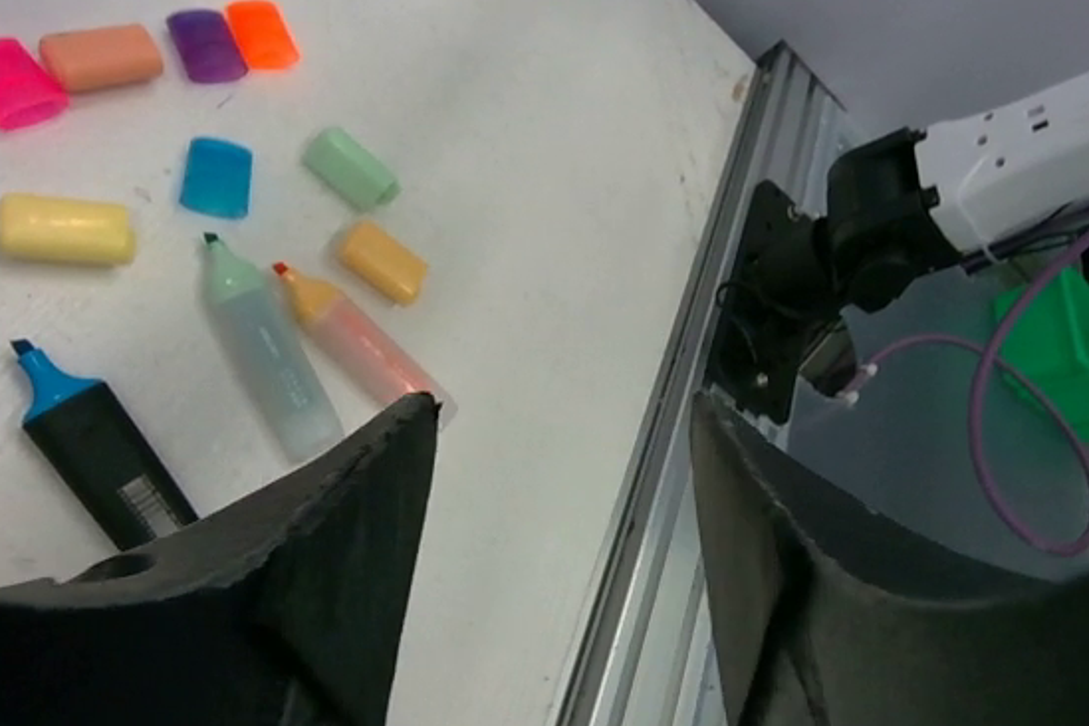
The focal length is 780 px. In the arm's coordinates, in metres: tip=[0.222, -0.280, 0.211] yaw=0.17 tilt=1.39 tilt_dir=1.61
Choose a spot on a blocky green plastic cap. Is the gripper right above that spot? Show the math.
Blocky green plastic cap: pixel (334, 157)
Going straight down, the gripper lands at: (263, 552)
Gap right in the picture ≈ -0.008 m, ignoring height (the point only appears right of the landing spot because of the viewpoint)
Gap up in the picture ≈ 0.176 m
Picture right, in the arm's axes = (cos(yaw), sin(yaw)) = (cos(0.17), sin(0.17)) = (0.986, 0.169)
Picture up, in the arm's axes = (-sin(yaw), cos(yaw)) = (-0.169, 0.986)
Move = gap right × picture right + gap up × picture up = -0.008 × (0.986, 0.169) + 0.176 × (-0.169, 0.986) = (-0.038, 0.172) m
New position = tip + move = (0.222, -0.280) + (-0.038, 0.172) = (0.184, -0.108) m
Length of the move = √((-0.038)² + 0.172²) = 0.176 m
Lined up (within 0.02 m)? 0.176 ≥ 0.02, so no
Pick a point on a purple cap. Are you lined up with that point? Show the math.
Purple cap: pixel (201, 34)
Going straight down, the gripper lands at: (263, 552)
Gap right in the picture ≈ -0.077 m
Gap up in the picture ≈ 0.213 m
Picture right, in the arm's axes = (cos(yaw), sin(yaw)) = (cos(0.17), sin(0.17)) = (0.986, 0.169)
Picture up, in the arm's axes = (-sin(yaw), cos(yaw)) = (-0.169, 0.986)
Move = gap right × picture right + gap up × picture up = -0.077 × (0.986, 0.169) + 0.213 × (-0.169, 0.986) = (-0.112, 0.197) m
New position = tip + move = (0.222, -0.280) + (-0.112, 0.197) = (0.110, -0.083) m
Length of the move = √((-0.112)² + 0.197²) = 0.227 m
Lined up (within 0.02 m)? 0.227 ≥ 0.02, so no
